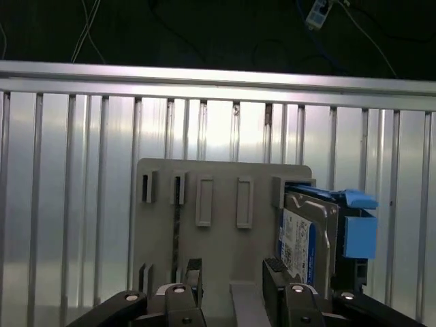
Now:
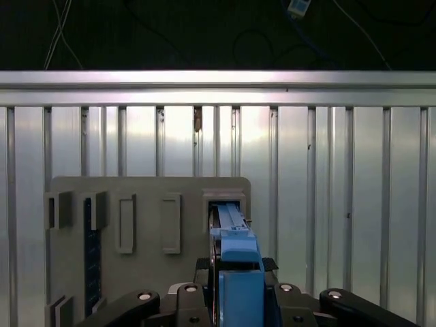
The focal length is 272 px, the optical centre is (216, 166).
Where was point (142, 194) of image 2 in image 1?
[219, 176]
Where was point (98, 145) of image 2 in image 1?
[181, 132]
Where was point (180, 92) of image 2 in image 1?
[254, 91]
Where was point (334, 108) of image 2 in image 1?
[383, 111]
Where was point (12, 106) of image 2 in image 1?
[107, 95]
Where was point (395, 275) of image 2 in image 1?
[431, 256]
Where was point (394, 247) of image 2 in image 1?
[431, 232]
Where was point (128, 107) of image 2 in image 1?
[208, 101]
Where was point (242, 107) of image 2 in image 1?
[306, 106]
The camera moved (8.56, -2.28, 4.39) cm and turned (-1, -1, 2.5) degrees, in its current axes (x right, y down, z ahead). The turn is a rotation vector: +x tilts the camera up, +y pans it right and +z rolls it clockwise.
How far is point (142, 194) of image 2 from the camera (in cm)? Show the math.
Match in image 1: (219, 176)
Lens distortion: small
Corrected for the turn = (219, 176) rotated by (1, 1, -2.5) degrees = (224, 171)
Parallax in x = 224 - 142 = 82 px
Pixels from centre = 224 - 216 = 8 px
Depth = (focal length · move right - pixels from centre · move ahead) / parallax = (272 · 8.56 - 8 · 4.39) / 82 = (2328.32 - 35.12) / 82 = 2293.2 / 82 = 28.0 cm
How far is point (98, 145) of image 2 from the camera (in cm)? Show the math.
Match in image 1: (181, 132)
Lens distortion: small
Corrected for the turn = (181, 132) rotated by (1, 1, -2.5) degrees = (184, 129)
Parallax in x = 184 - 98 = 86 px
Pixels from centre = 184 - 216 = -32 px
Depth = (focal length · move right - pixels from centre · move ahead) / parallax = (272 · 8.56 - (-32) · 4.39) / 86 = (2328.32 - (-140.48)) / 86 = 2468.8 / 86 = 28.7 cm
